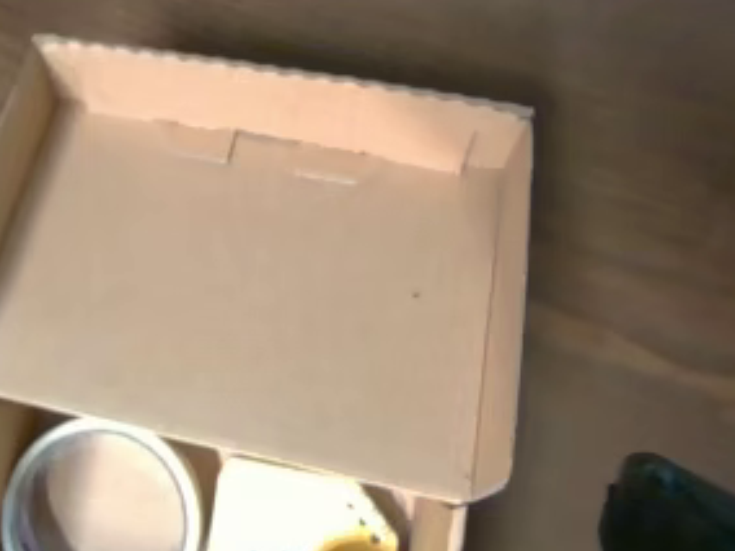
depth order the point at 557,283 vs the point at 371,244 - farther: point at 557,283
depth order the point at 327,146 vs the point at 731,254 - farther: point at 731,254
straight-line distance the point at 327,146 to the point at 731,254 (millimetres): 196
distance camera to the point at 275,78 (millimetres): 318
